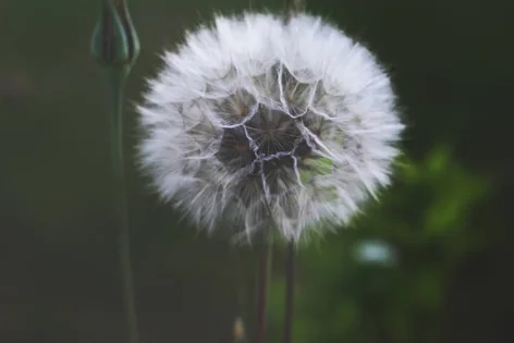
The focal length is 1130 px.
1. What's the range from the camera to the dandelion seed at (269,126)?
30.3 centimetres
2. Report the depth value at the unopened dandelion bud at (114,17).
30.0 centimetres
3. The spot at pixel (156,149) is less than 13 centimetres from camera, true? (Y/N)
N
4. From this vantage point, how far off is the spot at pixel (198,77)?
31.7 centimetres
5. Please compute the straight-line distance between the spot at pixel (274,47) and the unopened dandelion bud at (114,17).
4.5 centimetres
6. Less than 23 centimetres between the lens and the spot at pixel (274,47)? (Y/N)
N
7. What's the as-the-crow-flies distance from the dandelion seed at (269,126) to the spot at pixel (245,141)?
0.7 centimetres
